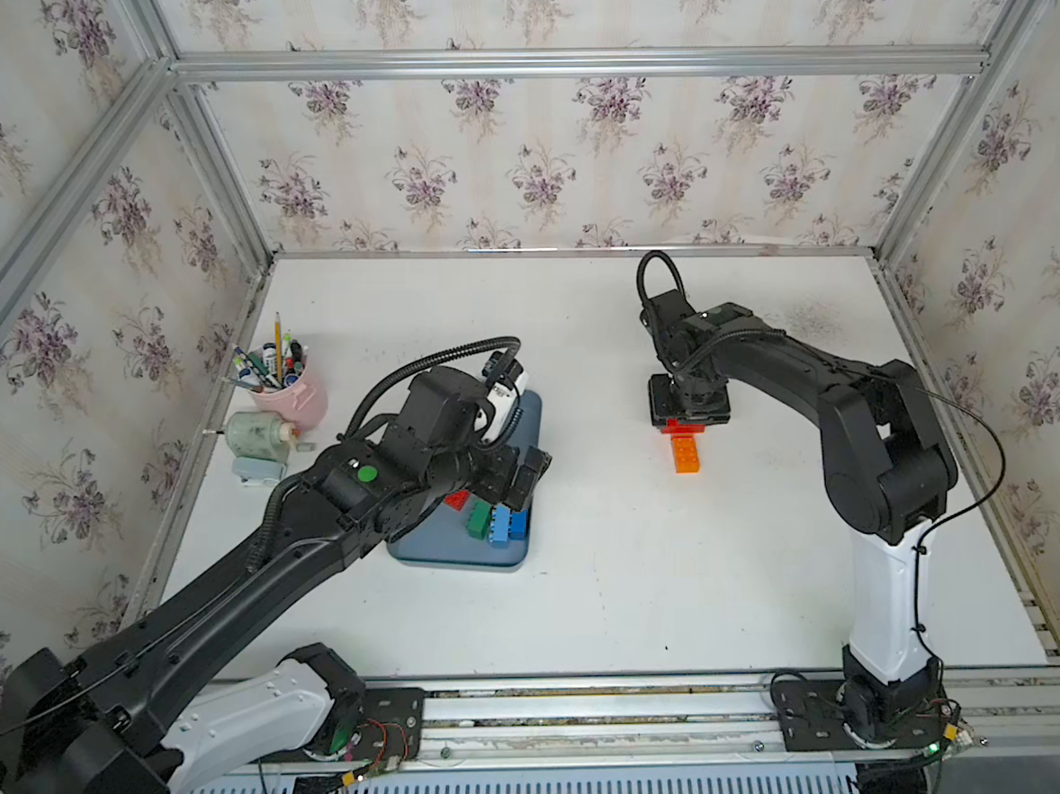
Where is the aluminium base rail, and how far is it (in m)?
(652, 747), 0.738 m
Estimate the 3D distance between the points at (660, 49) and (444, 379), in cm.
67.7
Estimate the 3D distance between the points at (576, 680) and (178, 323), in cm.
77.0
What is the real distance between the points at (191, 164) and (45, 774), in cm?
88.1
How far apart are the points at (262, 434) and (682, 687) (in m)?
0.632
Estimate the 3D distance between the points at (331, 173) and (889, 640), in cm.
103.9
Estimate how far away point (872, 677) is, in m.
0.653
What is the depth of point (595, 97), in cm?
106.1
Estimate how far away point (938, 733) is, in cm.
71.8
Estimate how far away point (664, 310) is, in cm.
82.7
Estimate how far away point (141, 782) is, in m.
0.405
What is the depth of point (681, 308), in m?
0.829
